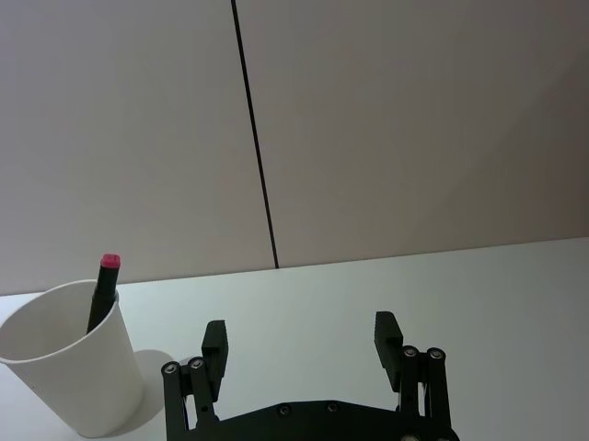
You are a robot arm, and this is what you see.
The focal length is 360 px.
When the point at (461, 91) and the cup located at (68, 371) are compared by camera distance, the farther is the point at (461, 91).
The photo places the point at (334, 63) at a depth of 36.7 cm.
The photo places the point at (495, 374) at a depth of 33.3 cm.
Comparing the point at (25, 335) with the point at (492, 249), the nearer to the camera is the point at (25, 335).
